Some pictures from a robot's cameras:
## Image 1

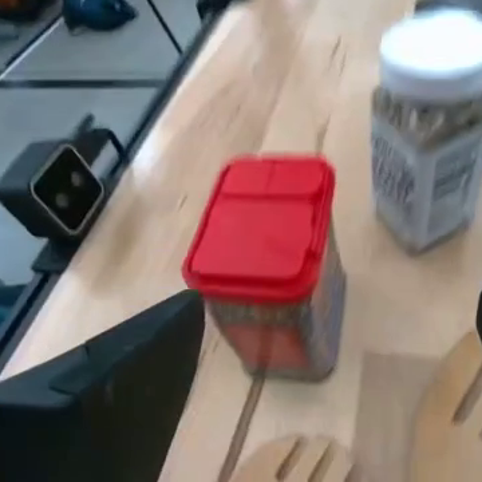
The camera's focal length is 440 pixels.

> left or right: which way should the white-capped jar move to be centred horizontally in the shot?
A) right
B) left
B
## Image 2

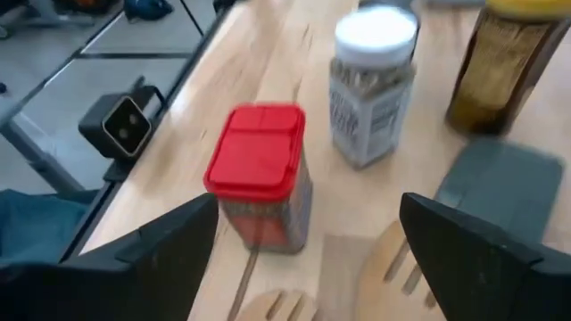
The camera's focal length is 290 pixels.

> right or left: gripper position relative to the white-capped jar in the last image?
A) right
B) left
B
